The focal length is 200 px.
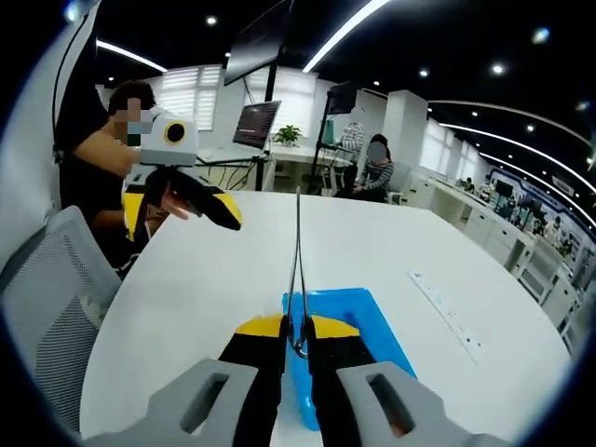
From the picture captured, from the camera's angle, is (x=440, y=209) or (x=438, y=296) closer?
(x=438, y=296)

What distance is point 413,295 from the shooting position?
31.9cm

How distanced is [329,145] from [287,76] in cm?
290.5

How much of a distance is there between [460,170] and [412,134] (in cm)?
279.7

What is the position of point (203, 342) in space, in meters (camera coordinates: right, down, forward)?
(-0.117, 0.141, 0.189)

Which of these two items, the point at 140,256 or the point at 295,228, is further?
the point at 295,228

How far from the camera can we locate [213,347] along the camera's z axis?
0.612 ft

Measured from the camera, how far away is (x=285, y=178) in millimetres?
3239

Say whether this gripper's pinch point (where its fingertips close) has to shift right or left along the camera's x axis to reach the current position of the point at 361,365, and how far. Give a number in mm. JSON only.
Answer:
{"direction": "right", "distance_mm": 19}

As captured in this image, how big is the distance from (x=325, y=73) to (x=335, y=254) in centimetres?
447.5

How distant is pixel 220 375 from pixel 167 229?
443mm

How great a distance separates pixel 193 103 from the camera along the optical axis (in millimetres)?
3143

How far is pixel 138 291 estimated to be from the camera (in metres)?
0.219

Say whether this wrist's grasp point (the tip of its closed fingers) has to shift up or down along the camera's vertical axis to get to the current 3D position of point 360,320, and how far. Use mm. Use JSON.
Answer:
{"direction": "down", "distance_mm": 69}

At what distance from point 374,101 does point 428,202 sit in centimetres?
280.9

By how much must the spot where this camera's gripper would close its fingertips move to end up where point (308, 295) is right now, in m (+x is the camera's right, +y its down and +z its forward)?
(0.008, 0.024, 0.108)

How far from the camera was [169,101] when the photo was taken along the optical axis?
116.15 inches

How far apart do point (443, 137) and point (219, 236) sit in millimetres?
5891

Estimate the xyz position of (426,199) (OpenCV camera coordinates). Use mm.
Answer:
(1938, -410, 2518)

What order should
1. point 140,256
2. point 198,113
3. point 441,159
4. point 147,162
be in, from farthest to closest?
point 441,159
point 198,113
point 140,256
point 147,162

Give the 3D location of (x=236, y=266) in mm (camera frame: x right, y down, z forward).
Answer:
(-111, 70, 329)

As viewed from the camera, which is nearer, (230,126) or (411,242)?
(411,242)

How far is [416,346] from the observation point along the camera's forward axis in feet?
0.702

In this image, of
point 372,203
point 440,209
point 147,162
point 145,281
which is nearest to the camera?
point 147,162

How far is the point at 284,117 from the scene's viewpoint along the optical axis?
12.025 feet

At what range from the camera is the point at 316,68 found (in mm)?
3158

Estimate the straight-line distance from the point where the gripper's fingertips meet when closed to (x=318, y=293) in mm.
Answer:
116
